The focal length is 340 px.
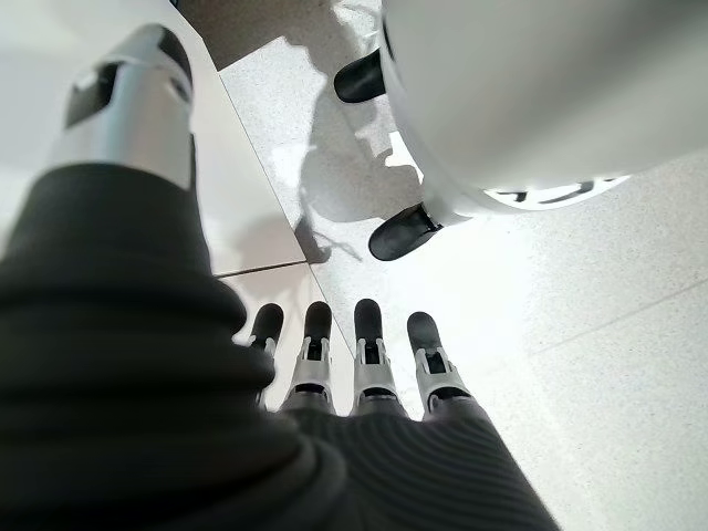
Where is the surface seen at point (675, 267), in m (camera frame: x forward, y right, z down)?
(0.539, 0.516, 0.033)

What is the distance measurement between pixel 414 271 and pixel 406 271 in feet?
0.041

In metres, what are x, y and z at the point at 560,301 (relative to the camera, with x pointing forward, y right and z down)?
(0.549, 0.353, 0.087)

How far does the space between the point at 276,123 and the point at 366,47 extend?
0.662 feet

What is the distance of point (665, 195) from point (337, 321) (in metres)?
0.536

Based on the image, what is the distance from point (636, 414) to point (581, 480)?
0.126m

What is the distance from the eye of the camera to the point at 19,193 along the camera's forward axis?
0.157 metres

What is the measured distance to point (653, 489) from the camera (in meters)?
0.510

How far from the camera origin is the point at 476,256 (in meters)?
0.565

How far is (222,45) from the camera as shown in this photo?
2.086 ft

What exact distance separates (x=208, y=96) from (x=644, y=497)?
841mm

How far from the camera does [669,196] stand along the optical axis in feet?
1.783

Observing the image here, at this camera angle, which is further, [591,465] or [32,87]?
[591,465]

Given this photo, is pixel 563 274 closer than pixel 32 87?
No

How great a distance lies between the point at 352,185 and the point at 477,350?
0.333m

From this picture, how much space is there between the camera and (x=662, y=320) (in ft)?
1.766

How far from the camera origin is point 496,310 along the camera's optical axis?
557 millimetres

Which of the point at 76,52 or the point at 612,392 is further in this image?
the point at 612,392

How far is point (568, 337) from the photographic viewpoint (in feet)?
1.787

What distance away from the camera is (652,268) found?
0.542 m

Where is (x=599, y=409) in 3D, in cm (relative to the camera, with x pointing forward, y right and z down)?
(53.0, 39.5, 24.3)
